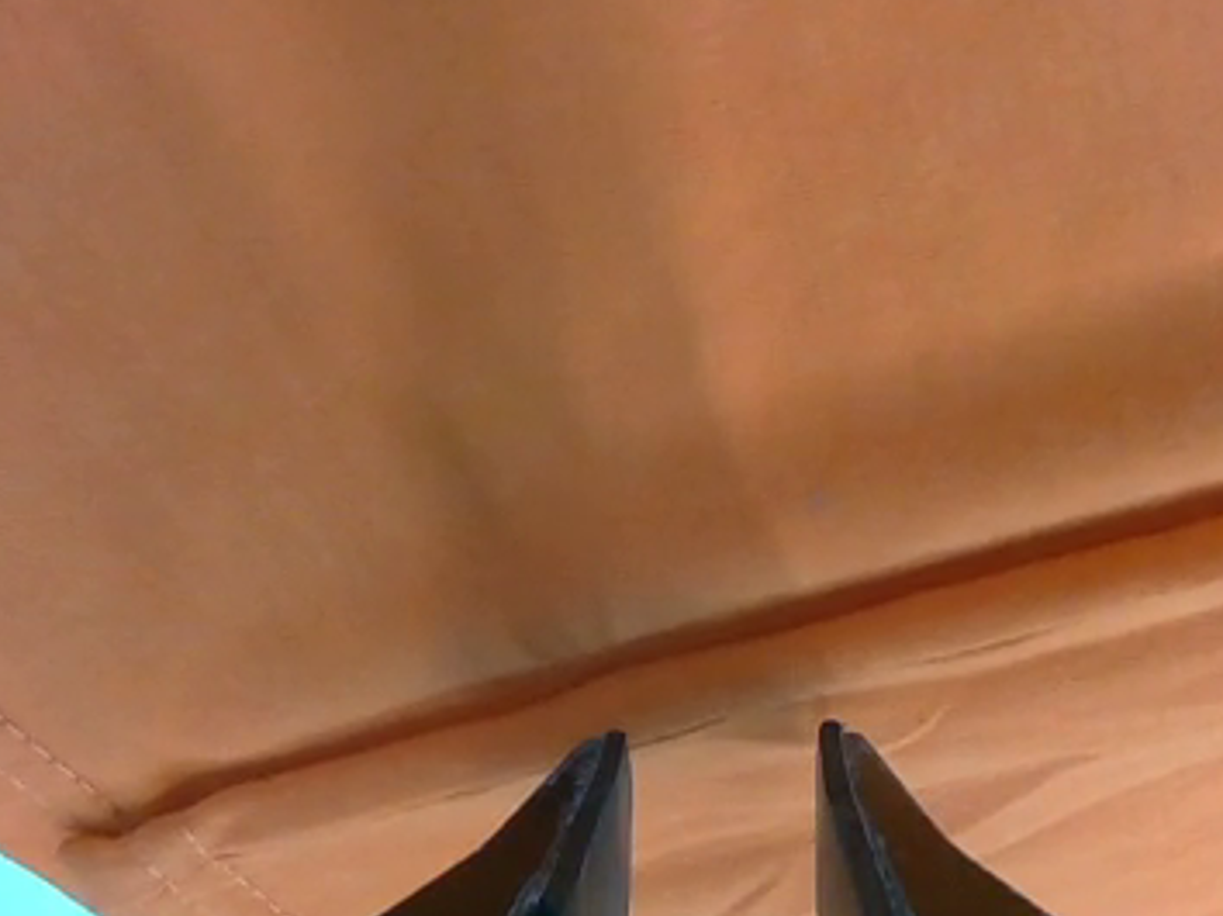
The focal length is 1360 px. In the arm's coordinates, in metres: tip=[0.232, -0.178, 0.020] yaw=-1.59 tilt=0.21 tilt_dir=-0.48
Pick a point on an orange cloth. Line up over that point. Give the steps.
Orange cloth: at (316, 298)
Where the gripper would land: (706, 683)
Offset right in the image ≈ -0.035 m
Offset up in the image ≈ 0.052 m
Image right, in the arm's axes = (cos(yaw), sin(yaw)) = (cos(-1.59), sin(-1.59)) = (-0.019, -1.000)
Image up, in the arm's axes = (-sin(yaw), cos(yaw)) = (1.000, -0.019)
Move = offset right × image right + offset up × image up = -0.035 × (-0.019, -1.000) + 0.052 × (1.000, -0.019) = (0.053, 0.034) m
New position = tip + move = (0.232, -0.178) + (0.053, 0.034) = (0.285, -0.144) m
Length of the move = √(0.053² + 0.034²) = 0.063 m
Lined up already (within 0.02 m)? 0.063 ≥ 0.02, so no
